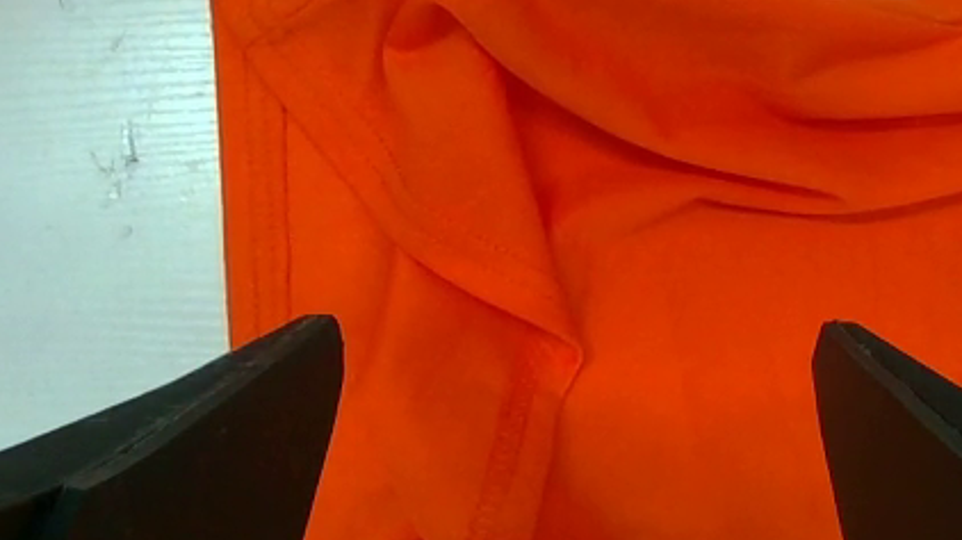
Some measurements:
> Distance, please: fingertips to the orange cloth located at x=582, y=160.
13.2 centimeters.
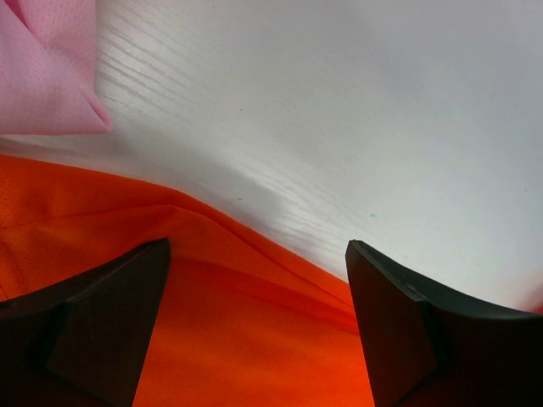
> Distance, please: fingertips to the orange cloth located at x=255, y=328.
5.2 centimeters.
